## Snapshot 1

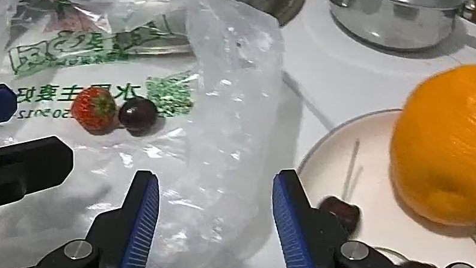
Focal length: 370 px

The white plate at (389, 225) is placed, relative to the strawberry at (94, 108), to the right in this shot.
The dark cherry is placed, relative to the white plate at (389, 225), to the left in this shot.
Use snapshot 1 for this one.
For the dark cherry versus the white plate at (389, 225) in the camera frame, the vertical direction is up.
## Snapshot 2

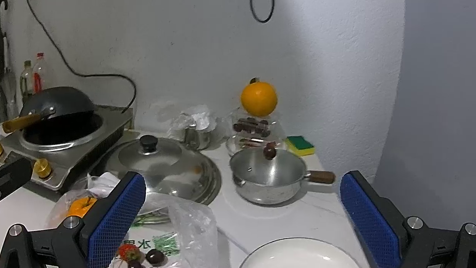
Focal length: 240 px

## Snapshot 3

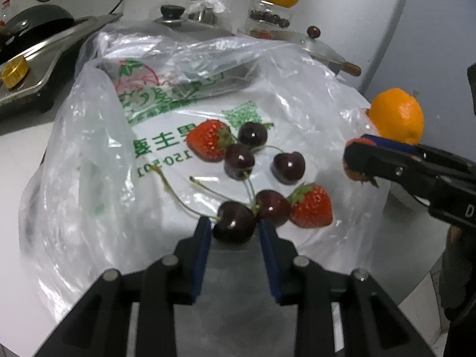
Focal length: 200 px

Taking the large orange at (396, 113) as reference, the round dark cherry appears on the left side in the photo.
